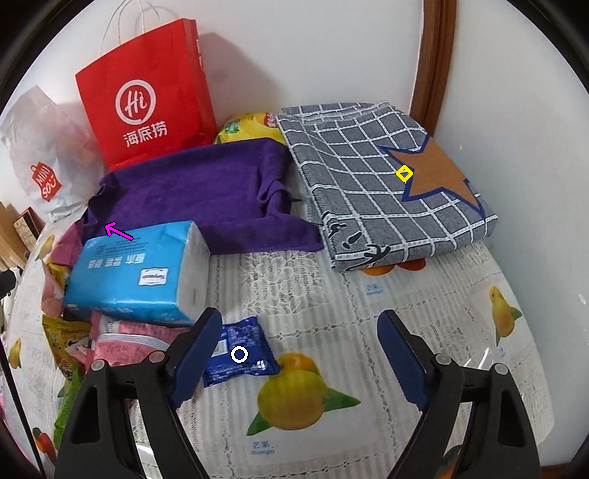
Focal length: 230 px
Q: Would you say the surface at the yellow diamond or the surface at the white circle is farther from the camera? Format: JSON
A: {"answer": "surface at the yellow diamond"}
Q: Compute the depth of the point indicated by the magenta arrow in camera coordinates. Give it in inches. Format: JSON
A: {"answer_in": 10.5}
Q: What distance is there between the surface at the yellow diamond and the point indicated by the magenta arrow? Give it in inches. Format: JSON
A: {"answer_in": 18.5}
